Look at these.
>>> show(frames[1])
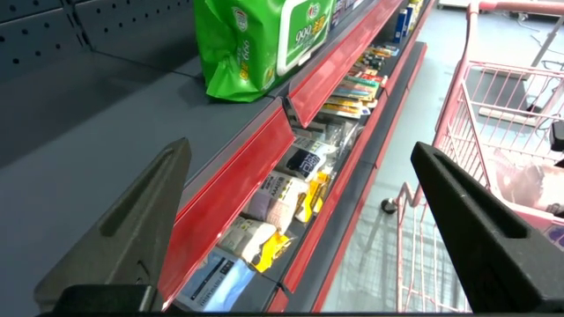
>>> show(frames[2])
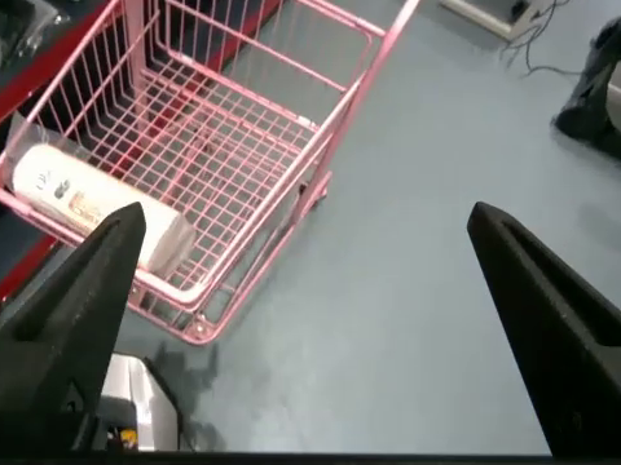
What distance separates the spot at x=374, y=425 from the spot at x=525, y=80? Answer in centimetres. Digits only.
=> 129.4
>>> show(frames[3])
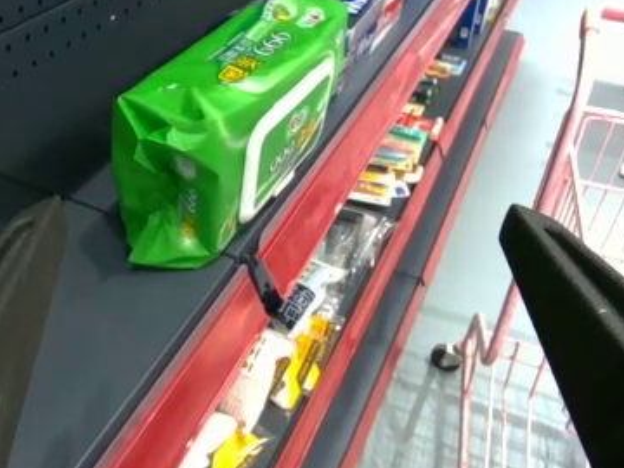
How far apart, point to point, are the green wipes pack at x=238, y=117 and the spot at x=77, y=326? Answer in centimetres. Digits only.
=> 14.6
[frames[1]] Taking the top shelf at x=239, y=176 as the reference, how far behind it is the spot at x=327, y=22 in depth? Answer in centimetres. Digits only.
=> 10.1
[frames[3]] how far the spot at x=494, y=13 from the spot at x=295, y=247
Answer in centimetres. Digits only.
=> 151.0
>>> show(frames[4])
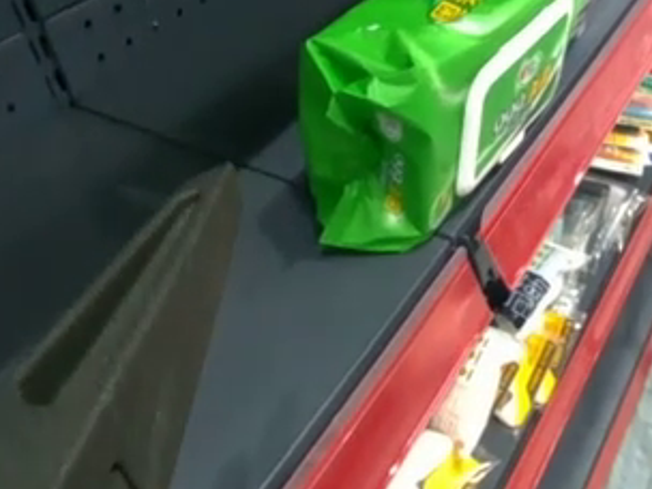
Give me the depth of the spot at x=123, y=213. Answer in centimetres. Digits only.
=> 40.9
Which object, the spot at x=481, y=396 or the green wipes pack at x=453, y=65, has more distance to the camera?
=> spot at x=481, y=396
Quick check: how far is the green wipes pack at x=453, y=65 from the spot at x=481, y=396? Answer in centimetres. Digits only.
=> 47.3
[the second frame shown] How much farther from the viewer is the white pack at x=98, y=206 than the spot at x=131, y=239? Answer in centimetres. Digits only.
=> 34.3
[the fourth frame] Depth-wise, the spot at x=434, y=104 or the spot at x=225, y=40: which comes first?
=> spot at x=434, y=104
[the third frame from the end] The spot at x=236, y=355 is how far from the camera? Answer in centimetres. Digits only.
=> 108.3
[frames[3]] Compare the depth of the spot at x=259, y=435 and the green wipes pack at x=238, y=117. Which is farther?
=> spot at x=259, y=435
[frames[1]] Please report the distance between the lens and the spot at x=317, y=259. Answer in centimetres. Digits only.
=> 100.4
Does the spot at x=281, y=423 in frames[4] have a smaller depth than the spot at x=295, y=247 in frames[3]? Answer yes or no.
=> Yes.
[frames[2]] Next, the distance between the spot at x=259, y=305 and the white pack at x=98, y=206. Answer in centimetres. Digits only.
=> 72.6
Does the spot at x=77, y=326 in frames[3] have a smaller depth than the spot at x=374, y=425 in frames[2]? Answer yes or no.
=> Yes.
